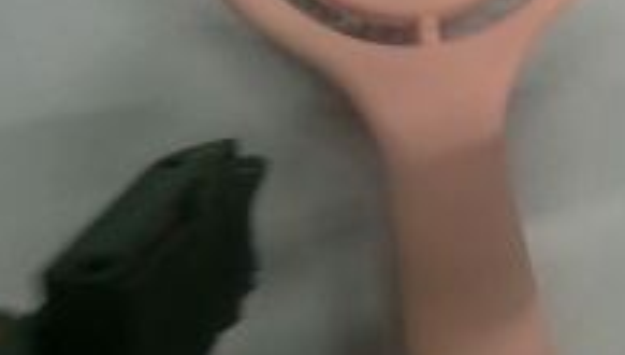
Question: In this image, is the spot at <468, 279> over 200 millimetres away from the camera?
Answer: no

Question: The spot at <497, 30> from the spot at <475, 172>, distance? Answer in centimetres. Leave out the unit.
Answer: 2.2

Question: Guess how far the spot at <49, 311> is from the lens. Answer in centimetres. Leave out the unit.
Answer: 7.0

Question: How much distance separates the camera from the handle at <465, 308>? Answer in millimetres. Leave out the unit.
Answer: 100

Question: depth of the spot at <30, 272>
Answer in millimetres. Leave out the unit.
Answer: 133

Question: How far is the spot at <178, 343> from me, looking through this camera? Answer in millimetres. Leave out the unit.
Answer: 78

